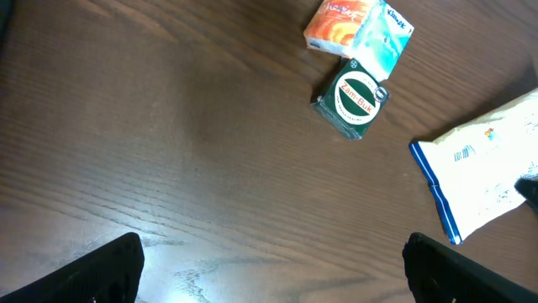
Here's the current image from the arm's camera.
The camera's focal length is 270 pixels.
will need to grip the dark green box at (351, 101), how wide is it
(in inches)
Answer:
2.4 inches
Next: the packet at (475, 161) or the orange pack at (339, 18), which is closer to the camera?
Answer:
the orange pack
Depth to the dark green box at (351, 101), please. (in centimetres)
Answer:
28.5 centimetres
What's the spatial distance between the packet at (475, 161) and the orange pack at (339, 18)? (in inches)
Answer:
9.8 inches
